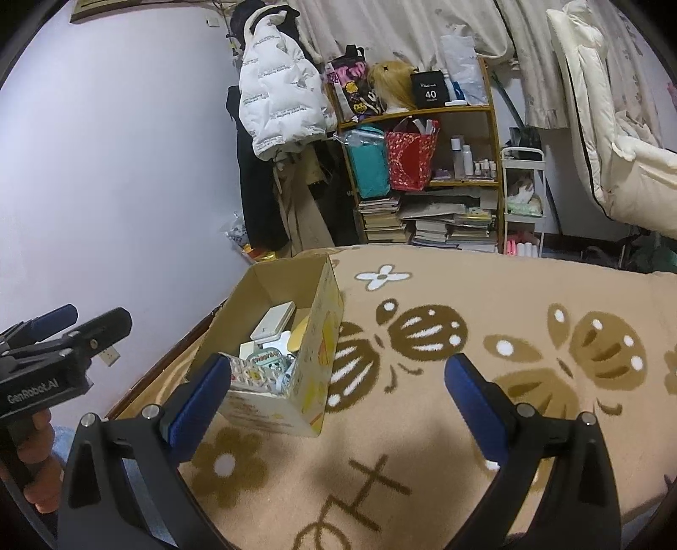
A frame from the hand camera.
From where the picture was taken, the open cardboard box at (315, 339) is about 11.6 inches away.
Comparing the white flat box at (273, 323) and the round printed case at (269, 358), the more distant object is the white flat box.
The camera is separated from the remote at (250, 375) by 9.5 inches.
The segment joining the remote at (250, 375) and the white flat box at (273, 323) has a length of 6.3 inches.
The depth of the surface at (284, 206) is 46.1 inches.
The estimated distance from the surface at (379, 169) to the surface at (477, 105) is 19.8 inches.
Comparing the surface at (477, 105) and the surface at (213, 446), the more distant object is the surface at (477, 105).
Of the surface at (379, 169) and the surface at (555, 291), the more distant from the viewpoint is the surface at (379, 169).
